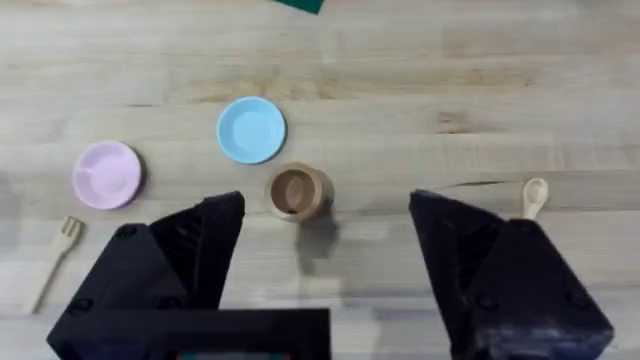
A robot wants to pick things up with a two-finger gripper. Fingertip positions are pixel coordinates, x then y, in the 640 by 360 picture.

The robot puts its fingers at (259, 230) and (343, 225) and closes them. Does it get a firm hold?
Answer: No

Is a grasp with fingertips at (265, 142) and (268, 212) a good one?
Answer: No

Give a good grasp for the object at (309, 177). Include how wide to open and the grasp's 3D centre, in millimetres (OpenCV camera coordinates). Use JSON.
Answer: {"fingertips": [[275, 224], [319, 165]], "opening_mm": 79, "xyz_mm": [-28, 21, 389]}

